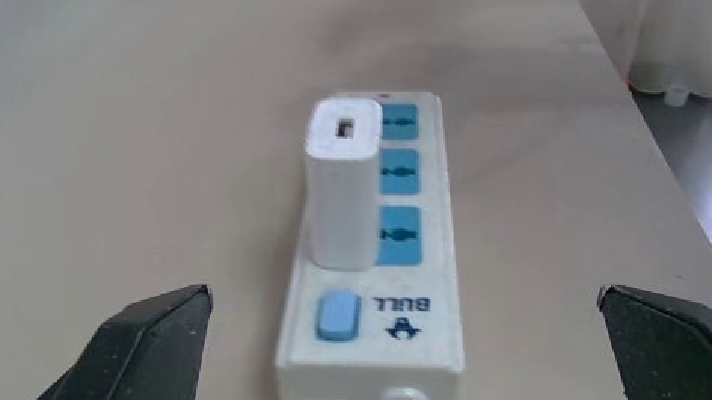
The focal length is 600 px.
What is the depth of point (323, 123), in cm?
18.6
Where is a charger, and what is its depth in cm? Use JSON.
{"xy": [340, 181], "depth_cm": 17.9}
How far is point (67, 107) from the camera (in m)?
0.375
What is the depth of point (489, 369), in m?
0.222
